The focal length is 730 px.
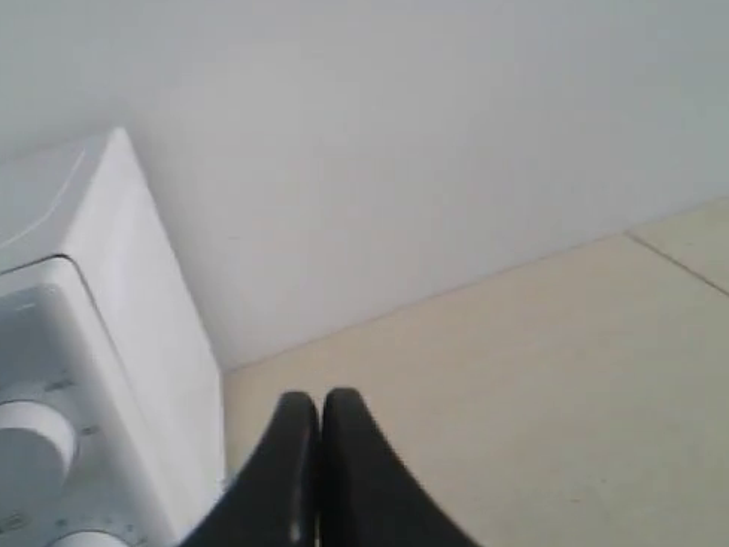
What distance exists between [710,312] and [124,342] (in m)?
0.46

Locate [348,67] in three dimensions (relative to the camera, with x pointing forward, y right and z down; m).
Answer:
(0.606, -0.014, -0.171)

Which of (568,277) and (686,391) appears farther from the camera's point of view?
(568,277)

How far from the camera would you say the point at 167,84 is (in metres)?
0.58

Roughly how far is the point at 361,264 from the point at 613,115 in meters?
0.27

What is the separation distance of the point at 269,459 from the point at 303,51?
0.54m

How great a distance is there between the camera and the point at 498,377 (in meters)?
0.59

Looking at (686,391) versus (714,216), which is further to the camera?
(714,216)

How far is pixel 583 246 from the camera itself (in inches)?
29.23

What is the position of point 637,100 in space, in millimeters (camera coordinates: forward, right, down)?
(680, 246, -157)

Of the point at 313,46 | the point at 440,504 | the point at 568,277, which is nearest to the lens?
the point at 440,504

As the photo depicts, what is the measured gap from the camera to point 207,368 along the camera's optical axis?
60.6 cm

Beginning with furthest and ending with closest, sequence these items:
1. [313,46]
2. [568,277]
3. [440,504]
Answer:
[568,277] > [313,46] > [440,504]

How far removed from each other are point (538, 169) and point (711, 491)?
332mm

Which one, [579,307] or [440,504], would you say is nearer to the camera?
[440,504]

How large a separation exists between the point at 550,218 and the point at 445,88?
6.82 inches

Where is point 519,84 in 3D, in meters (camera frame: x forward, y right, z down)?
(0.647, 0.135, -0.166)

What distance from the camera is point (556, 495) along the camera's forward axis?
47.3 cm

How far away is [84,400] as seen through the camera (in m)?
0.32

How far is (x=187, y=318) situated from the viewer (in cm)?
57.3

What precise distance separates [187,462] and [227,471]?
16.9cm

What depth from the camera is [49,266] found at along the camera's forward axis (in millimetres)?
308

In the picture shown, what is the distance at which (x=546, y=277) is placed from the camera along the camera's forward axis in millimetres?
711
